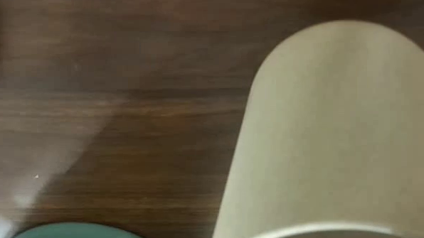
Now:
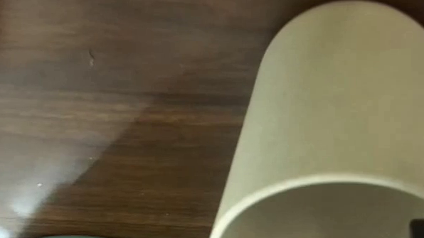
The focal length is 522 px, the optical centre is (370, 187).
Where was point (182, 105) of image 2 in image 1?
[151, 99]
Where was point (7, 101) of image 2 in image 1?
[9, 104]
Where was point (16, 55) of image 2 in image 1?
[15, 63]
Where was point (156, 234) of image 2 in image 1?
[137, 217]
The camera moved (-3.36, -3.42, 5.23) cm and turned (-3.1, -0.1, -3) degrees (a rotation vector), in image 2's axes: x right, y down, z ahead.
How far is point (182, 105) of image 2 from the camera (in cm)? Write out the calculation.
In image 1: (151, 99)
Lens distortion: small
With the camera's turn undone = (151, 99) rotated by (3.1, 0.1, 3) degrees = (155, 58)
Shift in y = 58 - 105 = -47 px
Pixels from centre = 58 - 187 = -129 px
Depth = (focal length · move down - pixels from centre · move ahead) / shift = (522 · (-3.42) - (-129) · 5.23) / (-47) = (-1785.24 - (-674.67)) / (-47) = -1110.57 / (-47) = 23.6 cm
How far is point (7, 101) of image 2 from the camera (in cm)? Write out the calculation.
In image 1: (9, 104)
Lens distortion: small
With the camera's turn undone = (9, 104) rotated by (3.1, 0.1, 3) degrees = (12, 56)
Shift in y = 56 - 101 = -45 px
Pixels from centre = 56 - 187 = -131 px
Depth = (focal length · move down - pixels from centre · move ahead) / shift = (522 · (-3.42) - (-131) · 5.23) / (-45) = (-1785.24 - (-685.13)) / (-45) = -1100.11 / (-45) = 24.4 cm
